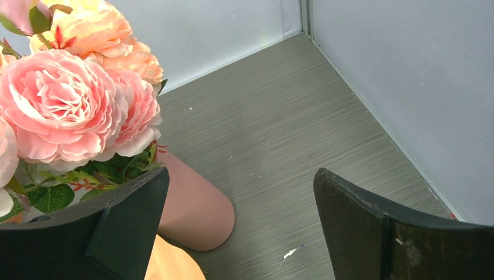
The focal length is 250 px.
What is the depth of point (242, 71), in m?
0.732
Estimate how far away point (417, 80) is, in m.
0.417
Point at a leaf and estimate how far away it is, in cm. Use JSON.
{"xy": [57, 198], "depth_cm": 19.5}
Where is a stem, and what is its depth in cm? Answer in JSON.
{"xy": [40, 35], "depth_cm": 16.6}
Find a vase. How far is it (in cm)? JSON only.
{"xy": [198, 217], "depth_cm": 38.7}
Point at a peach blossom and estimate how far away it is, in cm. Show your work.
Pixel: (64, 106)
Edge pixels: (37, 53), (88, 160)
Apparent size = sqrt((88 - 37)**2 + (160 - 53)**2) = 119 px
Real size ~ 6.8 cm
Distance from the camera = focal length * real size / apparent size = 250 * 6.8 / 119 = 14.3 cm
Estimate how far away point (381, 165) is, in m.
0.498
